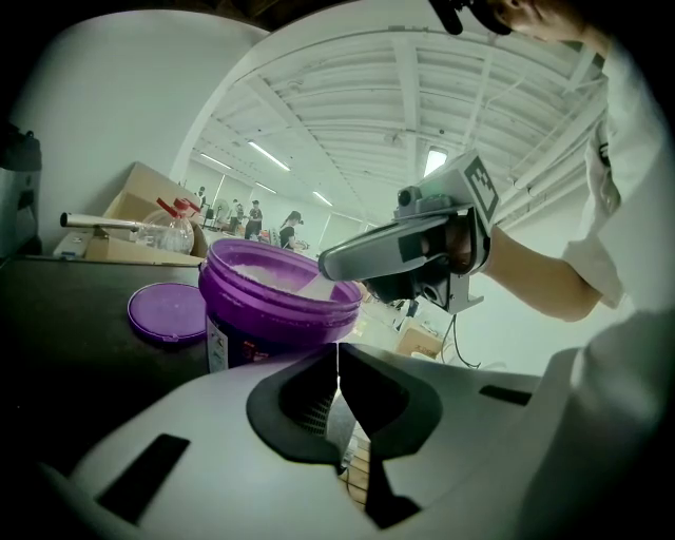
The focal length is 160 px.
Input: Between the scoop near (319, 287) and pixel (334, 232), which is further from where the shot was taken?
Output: Pixel (334, 232).
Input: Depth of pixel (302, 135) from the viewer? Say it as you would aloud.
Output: Seven feet.
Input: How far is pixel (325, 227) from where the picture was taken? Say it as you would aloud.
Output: Fourteen feet.
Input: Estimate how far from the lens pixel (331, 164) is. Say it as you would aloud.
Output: Ten feet.
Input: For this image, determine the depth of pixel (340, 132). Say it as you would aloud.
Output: Six feet.
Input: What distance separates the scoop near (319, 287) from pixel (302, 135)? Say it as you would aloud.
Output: Ten feet.
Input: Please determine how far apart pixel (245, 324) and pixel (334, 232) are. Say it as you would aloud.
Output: Fourteen feet.
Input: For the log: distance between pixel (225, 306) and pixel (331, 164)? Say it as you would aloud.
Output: Twelve feet.
